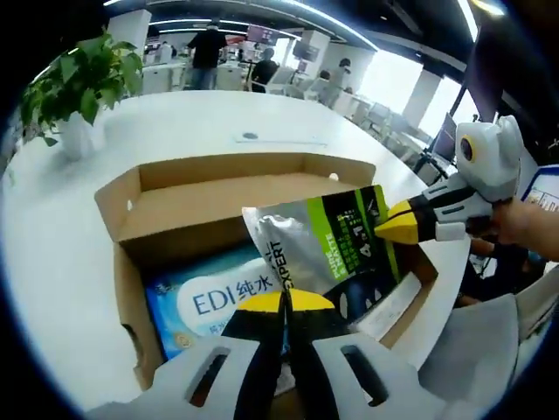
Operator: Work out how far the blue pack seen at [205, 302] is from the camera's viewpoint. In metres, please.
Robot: 0.134 metres
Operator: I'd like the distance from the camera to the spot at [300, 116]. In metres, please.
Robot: 0.698 metres
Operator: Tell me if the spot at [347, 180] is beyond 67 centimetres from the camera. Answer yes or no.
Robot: no
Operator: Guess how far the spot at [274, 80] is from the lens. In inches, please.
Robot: 83.9 inches
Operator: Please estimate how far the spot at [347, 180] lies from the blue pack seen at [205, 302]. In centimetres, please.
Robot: 25.2 centimetres
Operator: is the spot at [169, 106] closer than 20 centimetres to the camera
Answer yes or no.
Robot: no
